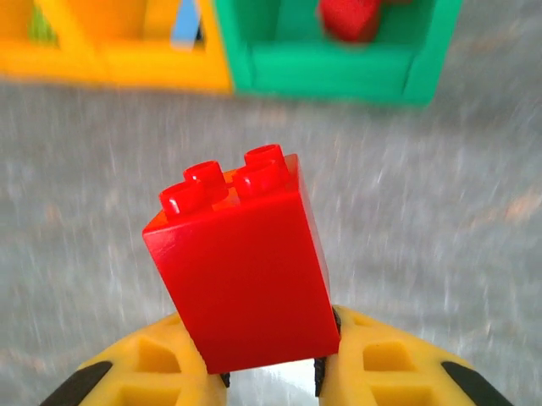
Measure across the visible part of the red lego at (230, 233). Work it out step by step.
True size ≈ 4.6 cm
Edges: (211, 162), (265, 365)
Size in pixels = √((265 - 211)² + (365 - 162)²) = 210 px
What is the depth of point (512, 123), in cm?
19.3
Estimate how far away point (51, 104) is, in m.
0.319
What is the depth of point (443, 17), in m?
0.146
